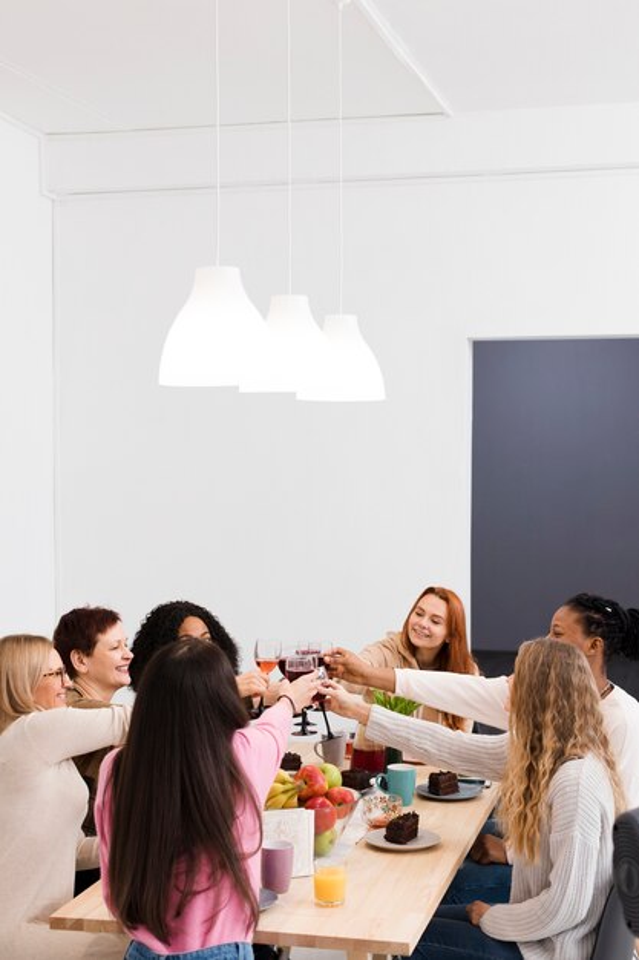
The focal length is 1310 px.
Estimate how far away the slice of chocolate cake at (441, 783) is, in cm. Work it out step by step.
Edge pixels: (427, 784), (458, 783)
Real size: about 7.9 cm
Size in pixels = sqrt((458 - 427)^2 + (784 - 783)^2) = 31 px
Distance from the camera = focal length * real size / size in pixels = 1310 * 7.9 / 31 = 333.8 cm
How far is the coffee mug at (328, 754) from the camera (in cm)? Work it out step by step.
Edge pixels: (340, 733), (340, 771)
Real size: about 10.2 cm
Size in pixels = 771 - 733 = 38 px
Distance from the camera = focal length * real size / size in pixels = 1310 * 10.2 / 38 = 351.6 cm
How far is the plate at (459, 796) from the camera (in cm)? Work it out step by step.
Edge pixels: (416, 793), (486, 789)
Real size: about 18.0 cm
Size in pixels = sqrt((486 - 416)^2 + (793 - 789)^2) = 70 px
Distance from the camera = focal length * real size / size in pixels = 1310 * 18.0 / 70 = 336.9 cm
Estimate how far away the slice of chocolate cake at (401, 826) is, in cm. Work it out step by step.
Edge pixels: (385, 828), (418, 828)
Real size: about 7.3 cm
Size in pixels = 418 - 385 = 33 px
Distance from the camera = focal length * real size / size in pixels = 1310 * 7.3 / 33 = 289.8 cm
